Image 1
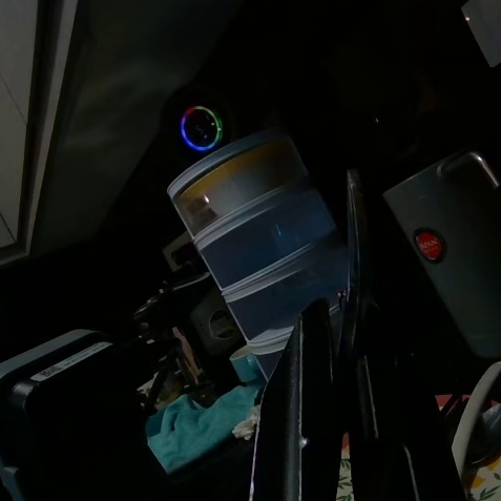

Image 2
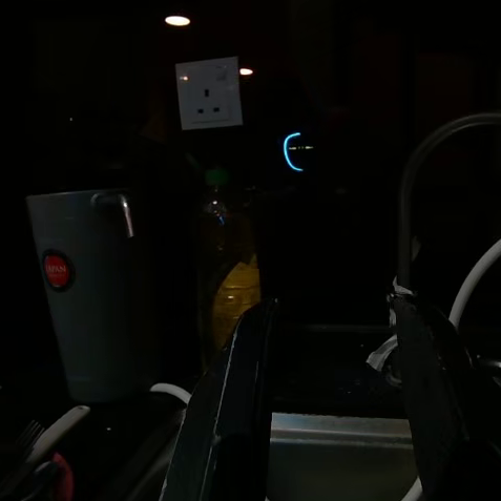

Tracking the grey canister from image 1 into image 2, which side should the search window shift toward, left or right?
Left
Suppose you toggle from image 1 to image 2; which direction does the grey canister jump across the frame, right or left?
Left
